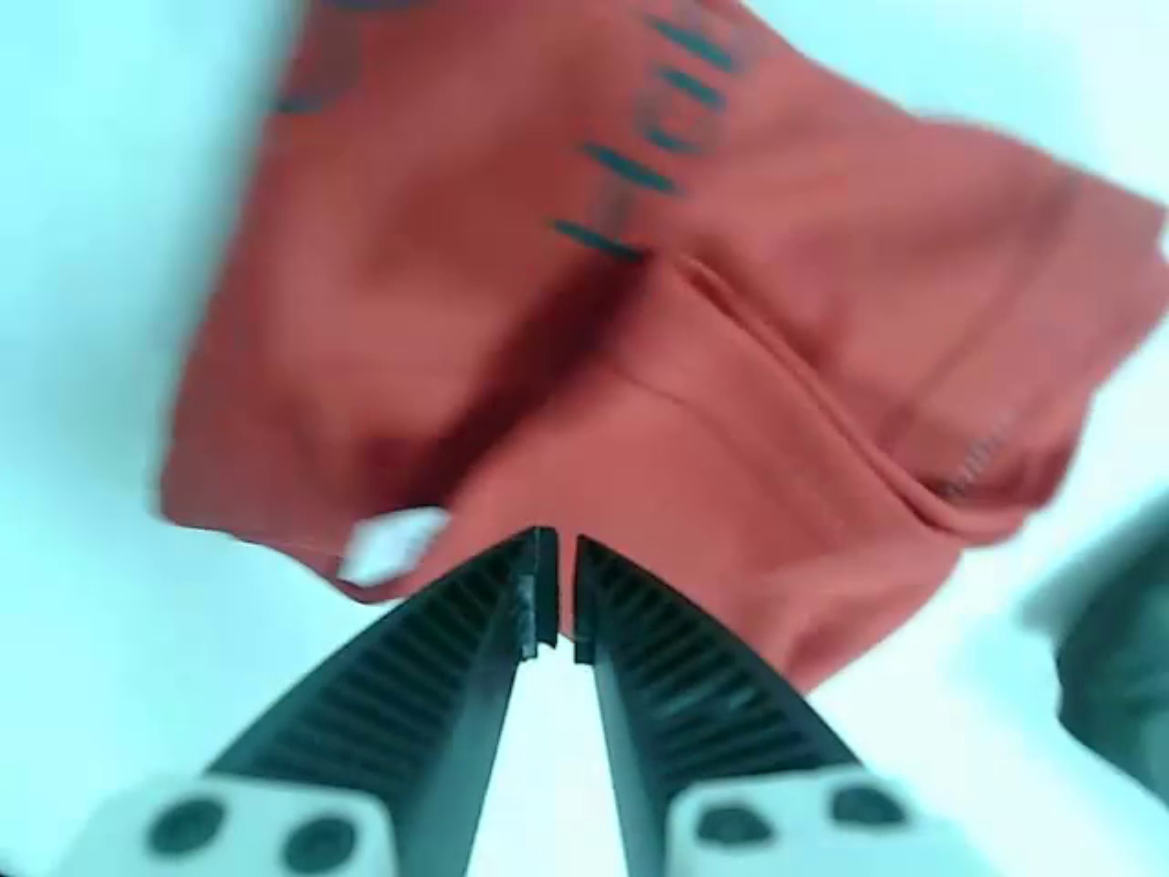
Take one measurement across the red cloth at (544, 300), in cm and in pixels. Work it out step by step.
Actual size ≈ 18.5 cm
Edge pixels: (245, 201), (1061, 473)
Size in pixels = sqrt((1061 - 245)^2 + (473 - 201)^2) = 860 px
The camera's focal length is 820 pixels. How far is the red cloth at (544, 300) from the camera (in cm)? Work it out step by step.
Distance = focal length * actual size / size in pixels = 820 * 18.5 / 860 = 17.6 cm
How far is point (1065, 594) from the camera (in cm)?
20.5
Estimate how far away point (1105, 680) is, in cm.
18.9
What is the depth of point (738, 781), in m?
0.082
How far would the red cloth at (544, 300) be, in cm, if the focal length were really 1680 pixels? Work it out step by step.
Distance = focal length * actual size / size in pixels = 1680 * 18.5 / 860 = 36.1 cm
